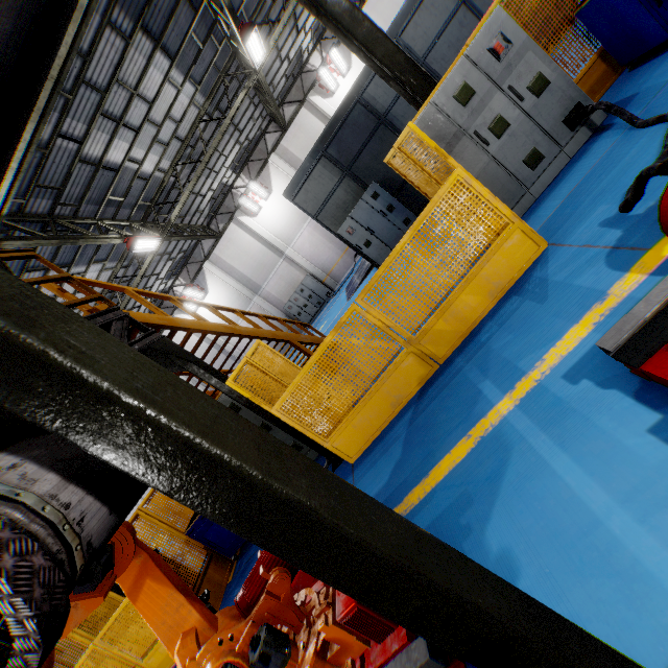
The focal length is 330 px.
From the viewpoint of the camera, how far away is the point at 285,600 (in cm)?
239

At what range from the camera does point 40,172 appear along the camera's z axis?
8477 millimetres

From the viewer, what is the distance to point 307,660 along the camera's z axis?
7.11 ft

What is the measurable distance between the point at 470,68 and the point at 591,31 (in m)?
2.07

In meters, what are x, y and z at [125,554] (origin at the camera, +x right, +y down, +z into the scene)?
(-1.45, 1.54, 2.33)

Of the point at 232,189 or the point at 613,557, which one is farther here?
the point at 232,189

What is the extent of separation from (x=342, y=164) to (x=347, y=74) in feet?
37.8

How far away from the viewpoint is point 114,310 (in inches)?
191

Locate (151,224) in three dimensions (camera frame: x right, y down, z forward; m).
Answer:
(-8.12, -4.87, 14.90)

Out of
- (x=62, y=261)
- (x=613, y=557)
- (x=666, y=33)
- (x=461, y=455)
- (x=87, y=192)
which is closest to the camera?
(x=613, y=557)

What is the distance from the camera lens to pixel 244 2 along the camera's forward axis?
11266 millimetres

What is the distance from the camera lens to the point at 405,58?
5.99 meters

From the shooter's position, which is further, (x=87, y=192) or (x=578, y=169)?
(x=87, y=192)

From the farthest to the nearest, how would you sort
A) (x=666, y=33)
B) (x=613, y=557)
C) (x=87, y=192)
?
(x=87, y=192), (x=666, y=33), (x=613, y=557)

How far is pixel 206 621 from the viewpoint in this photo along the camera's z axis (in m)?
2.36

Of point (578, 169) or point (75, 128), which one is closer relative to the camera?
point (578, 169)

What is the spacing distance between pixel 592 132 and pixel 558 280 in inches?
121

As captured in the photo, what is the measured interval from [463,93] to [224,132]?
11430 millimetres

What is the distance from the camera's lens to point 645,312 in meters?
2.06

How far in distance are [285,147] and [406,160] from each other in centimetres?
1806

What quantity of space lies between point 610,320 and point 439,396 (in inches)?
75.9

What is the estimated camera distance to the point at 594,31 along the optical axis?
193 inches

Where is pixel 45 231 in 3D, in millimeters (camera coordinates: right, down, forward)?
(-8499, -3028, 9836)
